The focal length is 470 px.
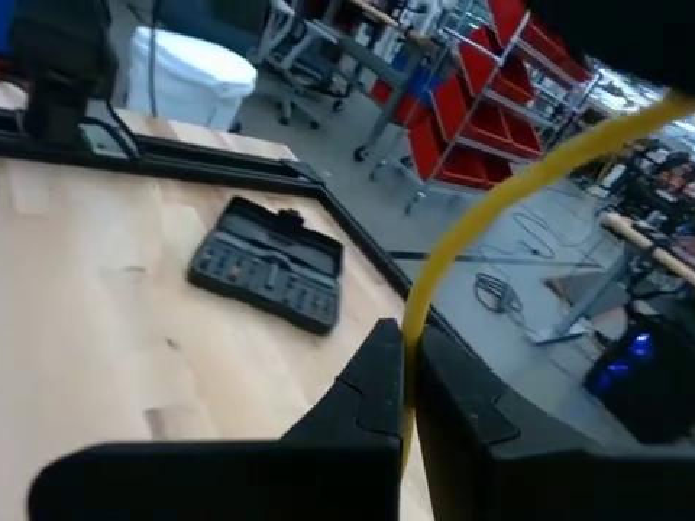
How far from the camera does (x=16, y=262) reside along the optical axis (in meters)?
0.381

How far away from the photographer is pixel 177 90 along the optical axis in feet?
5.138

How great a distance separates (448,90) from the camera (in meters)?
3.042

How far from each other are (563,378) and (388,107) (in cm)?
216.2

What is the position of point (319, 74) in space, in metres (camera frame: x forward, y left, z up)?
(3.529, 0.209, 1.397)

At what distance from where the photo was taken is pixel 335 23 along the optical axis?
12.238 feet

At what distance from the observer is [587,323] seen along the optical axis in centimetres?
300.5

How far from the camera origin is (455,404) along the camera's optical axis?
0.070m

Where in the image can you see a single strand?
[507,196]

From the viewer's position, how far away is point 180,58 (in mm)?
1533

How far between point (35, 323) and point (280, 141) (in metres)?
2.934

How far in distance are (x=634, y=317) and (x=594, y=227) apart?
3169 millimetres

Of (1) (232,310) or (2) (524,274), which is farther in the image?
(2) (524,274)

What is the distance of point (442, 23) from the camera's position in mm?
3105

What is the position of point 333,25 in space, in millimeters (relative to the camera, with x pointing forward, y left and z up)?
(3714, 106, 1865)

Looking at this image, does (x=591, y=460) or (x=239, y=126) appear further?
(x=239, y=126)

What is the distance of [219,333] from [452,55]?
3.076 m

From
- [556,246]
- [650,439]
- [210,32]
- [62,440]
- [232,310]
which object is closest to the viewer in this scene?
[62,440]
